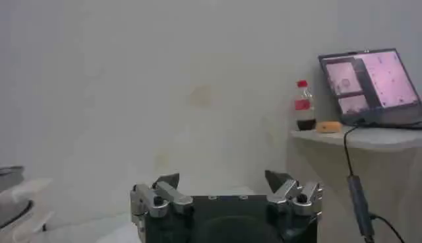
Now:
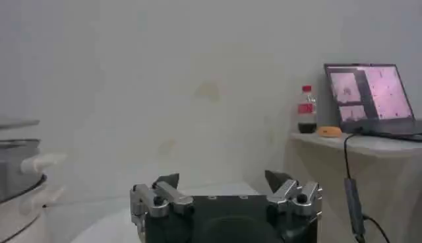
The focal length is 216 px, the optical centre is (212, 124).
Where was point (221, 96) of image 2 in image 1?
[214, 100]
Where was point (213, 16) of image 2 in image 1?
[197, 20]
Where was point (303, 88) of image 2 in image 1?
[298, 83]
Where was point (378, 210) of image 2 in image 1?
[391, 202]
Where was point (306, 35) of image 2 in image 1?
[297, 28]
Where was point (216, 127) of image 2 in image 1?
[211, 132]
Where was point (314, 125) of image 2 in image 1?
[314, 120]
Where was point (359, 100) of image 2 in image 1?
[359, 89]
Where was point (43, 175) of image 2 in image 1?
[30, 202]
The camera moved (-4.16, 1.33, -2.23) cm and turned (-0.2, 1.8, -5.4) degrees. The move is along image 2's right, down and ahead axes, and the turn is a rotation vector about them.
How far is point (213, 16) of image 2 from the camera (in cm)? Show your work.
Match in image 1: (197, 20)
Lens distortion: small
Corrected for the turn = (197, 20) rotated by (0.2, -1.8, 5.4) degrees = (200, 18)
Parallax in x = 200 - 213 = -13 px
Pixels from centre = 200 - 212 = -12 px
Depth = (focal length * move right - pixels from centre * move ahead) / parallax = (216 * (-4.16) - (-12) * (-2.23)) / (-13) = (-898.56 - 26.76) / (-13) = -925.32 / (-13) = 71.2 cm
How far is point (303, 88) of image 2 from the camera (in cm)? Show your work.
Match in image 1: (298, 83)
Lens distortion: small
Corrected for the turn = (298, 83) rotated by (0.2, -1.8, 5.4) degrees = (294, 91)
Parallax in x = 294 - 303 = -9 px, too small to triangulate
Depth ≈ 76.0 cm
